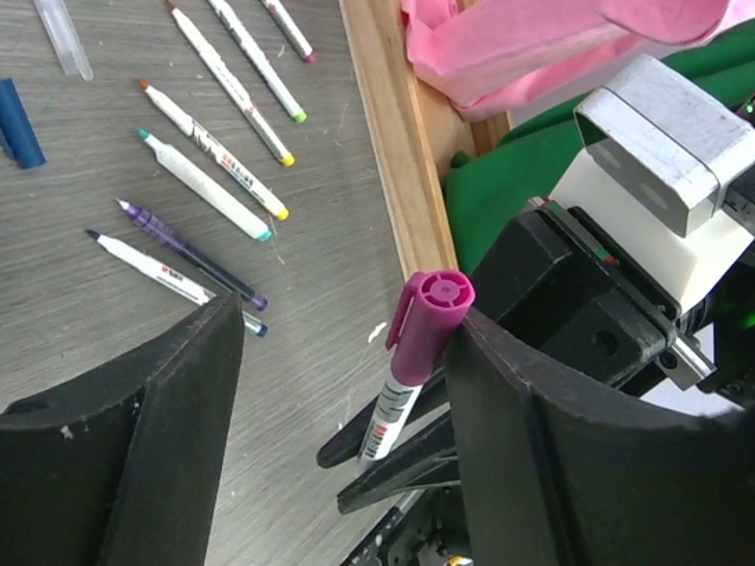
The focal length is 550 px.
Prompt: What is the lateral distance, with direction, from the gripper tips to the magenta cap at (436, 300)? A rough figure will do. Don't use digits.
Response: right: two centimetres

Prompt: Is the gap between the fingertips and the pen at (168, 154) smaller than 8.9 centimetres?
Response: no

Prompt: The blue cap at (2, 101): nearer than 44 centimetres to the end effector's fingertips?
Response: yes

